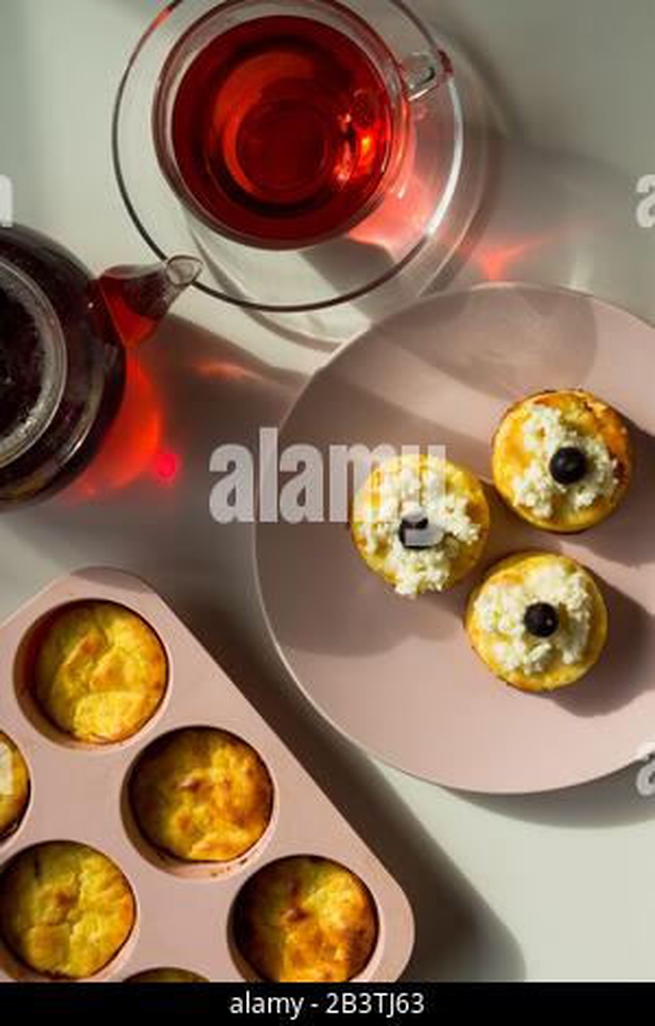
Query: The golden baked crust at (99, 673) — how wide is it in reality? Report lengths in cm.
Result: 6.5 centimeters
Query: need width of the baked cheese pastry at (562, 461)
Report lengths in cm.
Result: 6.3 centimeters
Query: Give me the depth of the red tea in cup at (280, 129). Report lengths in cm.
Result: 85.0 centimeters
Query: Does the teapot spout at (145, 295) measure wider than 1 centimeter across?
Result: yes
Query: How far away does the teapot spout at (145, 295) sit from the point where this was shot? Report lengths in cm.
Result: 82.4 centimeters
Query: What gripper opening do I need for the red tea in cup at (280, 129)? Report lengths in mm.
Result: 100 millimeters
